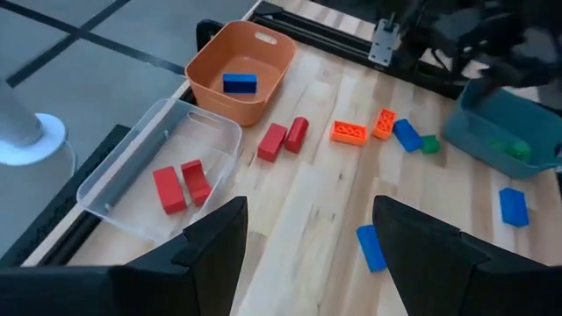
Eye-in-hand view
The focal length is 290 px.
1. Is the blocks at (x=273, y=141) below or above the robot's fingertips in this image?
above
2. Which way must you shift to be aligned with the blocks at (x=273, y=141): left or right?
left
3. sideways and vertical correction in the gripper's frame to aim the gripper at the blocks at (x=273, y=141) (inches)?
1.1 inches left, 3.1 inches down
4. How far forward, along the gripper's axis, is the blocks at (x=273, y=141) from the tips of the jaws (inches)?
roughly 14.4 inches
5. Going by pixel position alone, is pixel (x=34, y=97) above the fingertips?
yes
